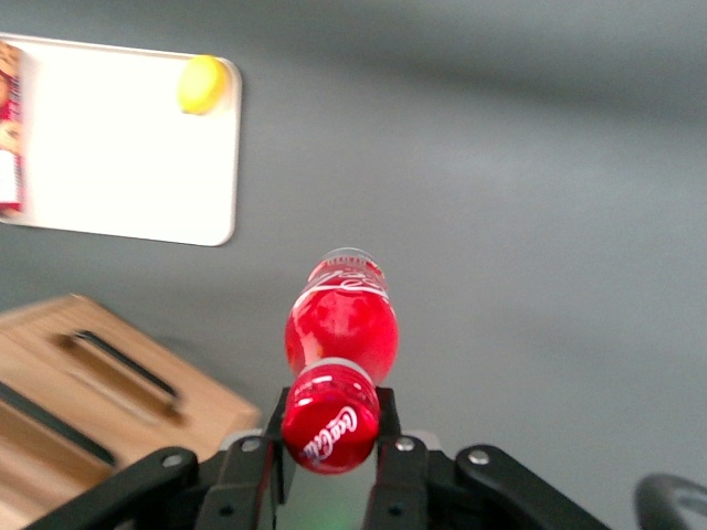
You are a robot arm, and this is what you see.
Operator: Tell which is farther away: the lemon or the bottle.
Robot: The lemon.
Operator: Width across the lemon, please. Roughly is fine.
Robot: 0.06 m.
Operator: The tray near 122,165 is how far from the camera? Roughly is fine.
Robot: 0.61 m.
